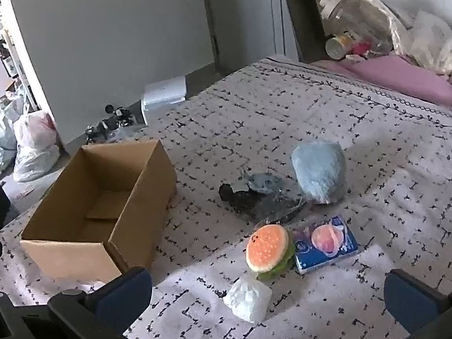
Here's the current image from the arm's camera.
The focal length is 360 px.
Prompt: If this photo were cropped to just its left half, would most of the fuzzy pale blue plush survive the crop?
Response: no

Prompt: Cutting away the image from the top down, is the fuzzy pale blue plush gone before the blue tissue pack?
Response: yes

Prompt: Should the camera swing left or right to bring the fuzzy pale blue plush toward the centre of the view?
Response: right

